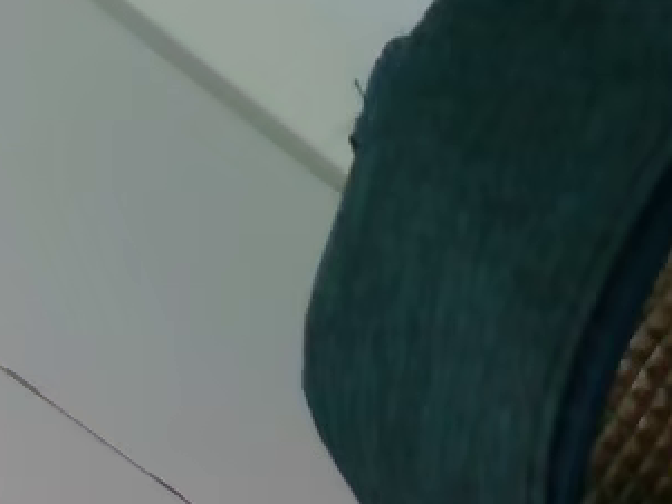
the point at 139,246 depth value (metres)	1.4
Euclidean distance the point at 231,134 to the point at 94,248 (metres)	0.2
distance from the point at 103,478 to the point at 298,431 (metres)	0.2
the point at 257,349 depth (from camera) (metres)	1.4
